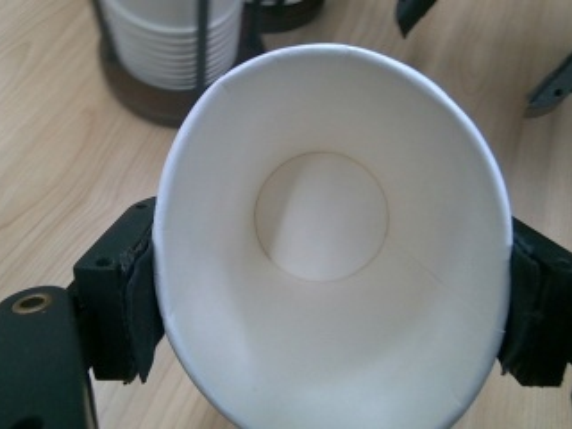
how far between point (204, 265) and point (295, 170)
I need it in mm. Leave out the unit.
44
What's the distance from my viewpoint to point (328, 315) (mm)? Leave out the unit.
102
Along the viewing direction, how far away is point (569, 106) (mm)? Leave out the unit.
316
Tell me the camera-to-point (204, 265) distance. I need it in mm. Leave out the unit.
89
